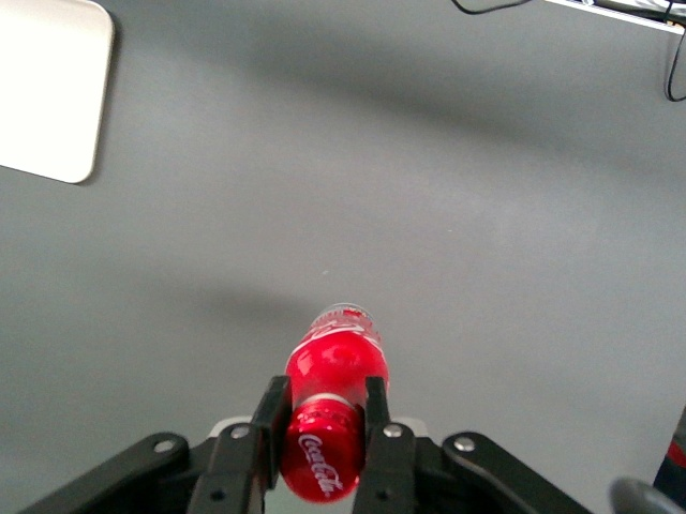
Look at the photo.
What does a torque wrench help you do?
It helps you tighten a bolt or nut to a set torque.
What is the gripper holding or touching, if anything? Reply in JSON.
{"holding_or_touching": "red Coca-Cola bottle"}
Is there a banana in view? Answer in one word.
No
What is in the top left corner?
It is a flat, pale panel with rounded corners.
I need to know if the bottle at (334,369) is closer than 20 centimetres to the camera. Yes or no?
Yes.
